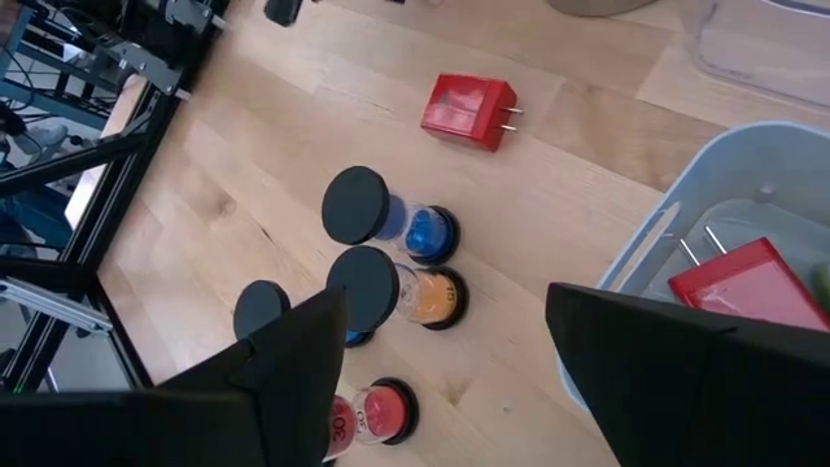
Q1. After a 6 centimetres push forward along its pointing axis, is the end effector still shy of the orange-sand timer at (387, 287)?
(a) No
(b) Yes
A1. b

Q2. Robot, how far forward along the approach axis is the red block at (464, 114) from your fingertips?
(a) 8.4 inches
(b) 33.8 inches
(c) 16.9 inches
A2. a

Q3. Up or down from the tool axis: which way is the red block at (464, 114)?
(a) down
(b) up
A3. b

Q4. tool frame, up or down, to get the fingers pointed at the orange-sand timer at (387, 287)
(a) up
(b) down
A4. b

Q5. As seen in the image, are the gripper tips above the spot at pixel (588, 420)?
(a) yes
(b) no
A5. a

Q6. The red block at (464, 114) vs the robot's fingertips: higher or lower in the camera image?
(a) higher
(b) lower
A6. a

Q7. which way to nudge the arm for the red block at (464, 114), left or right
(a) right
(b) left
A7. a

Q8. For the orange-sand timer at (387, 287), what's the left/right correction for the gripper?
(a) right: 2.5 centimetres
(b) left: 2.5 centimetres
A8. b

